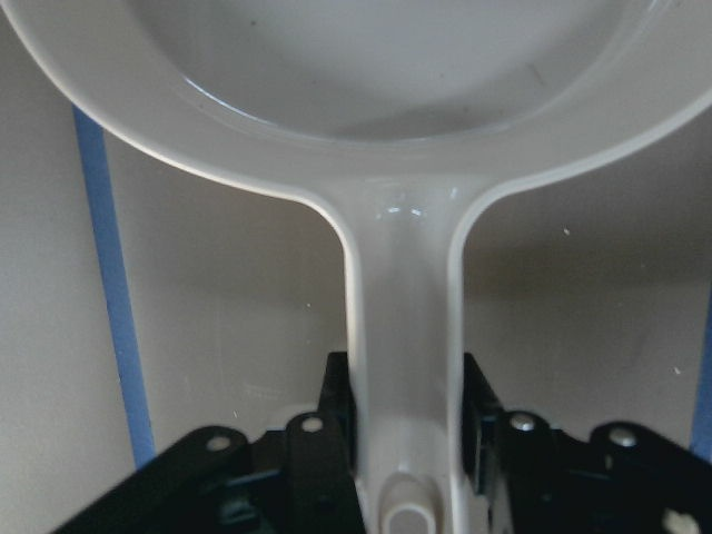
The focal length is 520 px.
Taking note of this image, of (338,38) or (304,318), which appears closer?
(338,38)

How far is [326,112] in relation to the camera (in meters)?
0.183

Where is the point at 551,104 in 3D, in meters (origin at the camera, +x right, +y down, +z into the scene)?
(0.065, -0.056, 0.181)

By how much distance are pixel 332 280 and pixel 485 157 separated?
75 millimetres

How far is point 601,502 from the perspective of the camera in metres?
0.098

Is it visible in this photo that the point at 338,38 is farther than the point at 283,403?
No

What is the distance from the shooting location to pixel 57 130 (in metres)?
0.188

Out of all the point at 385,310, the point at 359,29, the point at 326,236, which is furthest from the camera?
the point at 326,236

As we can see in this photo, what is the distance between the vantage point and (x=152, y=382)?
0.211 m

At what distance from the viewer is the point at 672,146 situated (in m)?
0.188

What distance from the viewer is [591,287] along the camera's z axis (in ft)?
0.658

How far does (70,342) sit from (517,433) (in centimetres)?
18.1

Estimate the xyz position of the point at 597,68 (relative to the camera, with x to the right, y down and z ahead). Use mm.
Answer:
(79, -67, 177)

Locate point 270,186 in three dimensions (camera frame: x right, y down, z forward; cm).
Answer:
(-2.6, -2.1, 14.2)

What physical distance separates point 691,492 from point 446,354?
0.063 m

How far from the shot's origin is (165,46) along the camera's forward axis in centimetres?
17.7

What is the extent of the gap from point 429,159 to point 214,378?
12.3cm

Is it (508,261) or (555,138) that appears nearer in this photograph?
(555,138)

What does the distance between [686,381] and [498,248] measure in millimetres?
96

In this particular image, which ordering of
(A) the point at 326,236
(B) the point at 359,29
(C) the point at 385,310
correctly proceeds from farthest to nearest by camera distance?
1. (A) the point at 326,236
2. (B) the point at 359,29
3. (C) the point at 385,310

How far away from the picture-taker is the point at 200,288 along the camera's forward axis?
0.662ft

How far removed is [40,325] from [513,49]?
206mm

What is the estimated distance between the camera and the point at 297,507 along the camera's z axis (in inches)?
3.33
